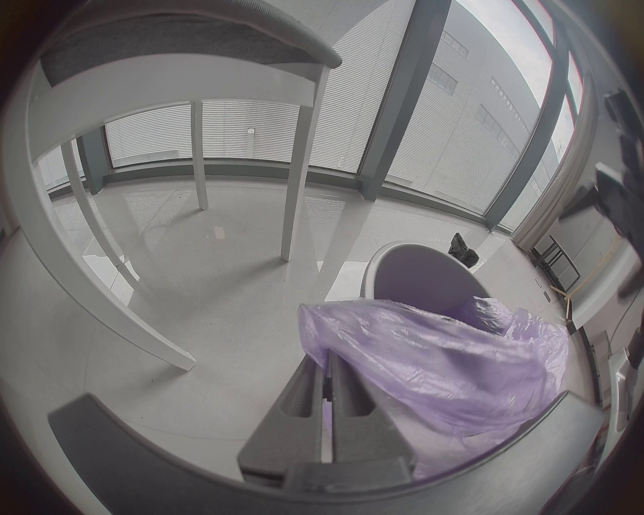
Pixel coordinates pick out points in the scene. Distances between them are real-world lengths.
Question: What's the spatial distance between pixel 372,154 and pixel 276,261?
Answer: ~692 mm

Question: Which one is more in the foreground, pixel 276,261 or pixel 372,154?
Answer: Pixel 276,261 is the nearer one.

Question: What's the depth to pixel 379,114?
Answer: The depth is 652 mm.

Question: Report the depth difference of pixel 438,237 with respect to pixel 218,234.
Answer: Just about 335 mm.

Question: What's the distance to pixel 297,246 from the camera position?
Answer: Close to 507 mm.

Question: At what distance from the camera does pixel 209,198 appear?
Answer: Depth: 566 mm.

Question: Find the distance between pixel 209,198 and pixel 438,237.
Answer: Approximately 1064 mm.

Question: Can you estimate how far pixel 297,246 is from pixel 379,114?
Answer: roughly 750 mm

